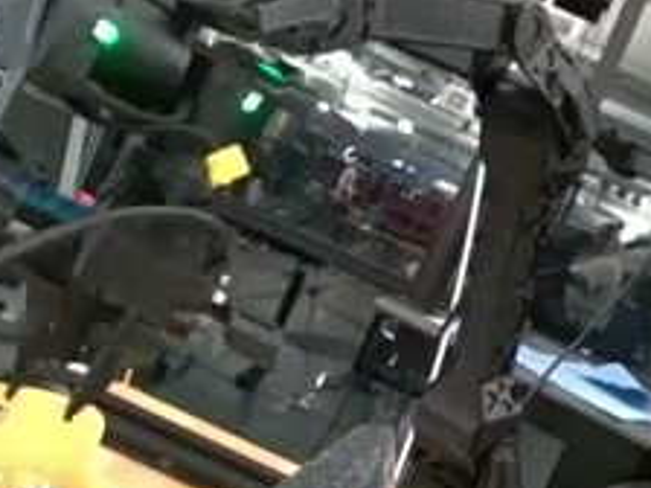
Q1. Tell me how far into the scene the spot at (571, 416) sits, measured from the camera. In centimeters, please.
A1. 113.7 cm.

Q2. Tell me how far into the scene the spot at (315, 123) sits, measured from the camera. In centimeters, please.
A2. 352.4 cm.

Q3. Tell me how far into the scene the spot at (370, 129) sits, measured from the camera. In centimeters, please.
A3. 350.1 cm.

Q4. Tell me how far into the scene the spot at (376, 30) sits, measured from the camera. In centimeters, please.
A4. 53.8 cm.

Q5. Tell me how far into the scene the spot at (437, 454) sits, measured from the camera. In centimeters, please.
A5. 74.3 cm.

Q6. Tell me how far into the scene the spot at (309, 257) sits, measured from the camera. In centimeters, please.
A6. 353.2 cm.

